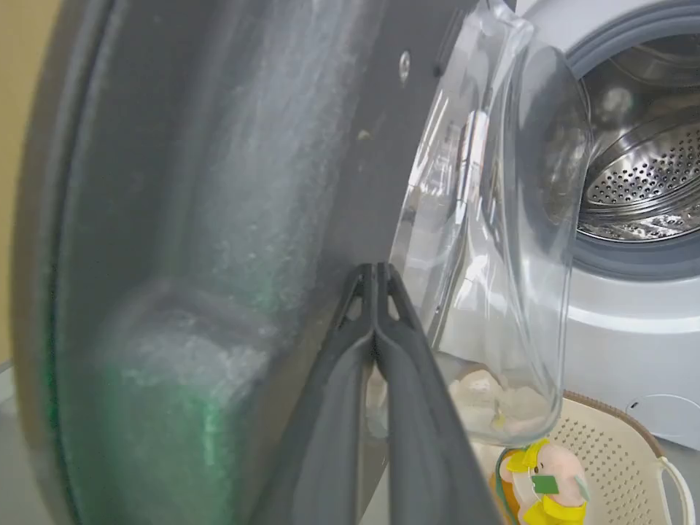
The distance between the lens and the point at column 593, row 284 is 48.7 cm.
The distance between the lens and the point at column 11, row 473 is 58.0 cm.
From the camera's viewpoint, the farther of the point at column 689, row 377 and the point at column 558, row 29 is the point at column 689, row 377.
In this image, the depth of the point at column 661, row 325 is roughly 46.3 cm.
Relative to the camera, the point at column 571, row 461 sits at a depth of 42.2 cm.
The point at column 682, row 400 sits 50.5 cm from the camera.
